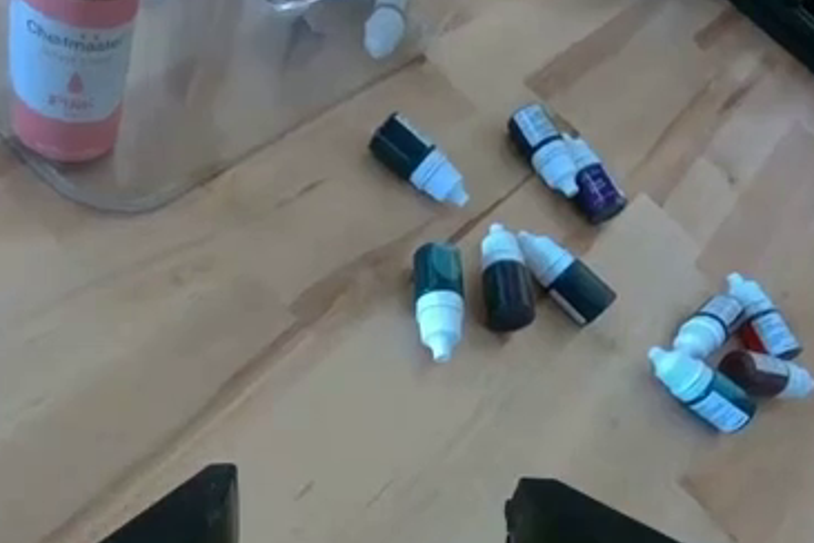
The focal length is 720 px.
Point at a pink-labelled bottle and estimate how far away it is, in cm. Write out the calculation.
Location: (70, 81)
Endpoints: (10, 64), (127, 64)
Size in pixels = 127 - 10 = 117 px
Actual size ~ 3.6 cm
Depth = focal length * actual size / size in pixels = 720 * 3.6 / 117 = 22.2 cm
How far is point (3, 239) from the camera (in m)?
0.23
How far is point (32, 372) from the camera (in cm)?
21.6
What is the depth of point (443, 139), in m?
0.34
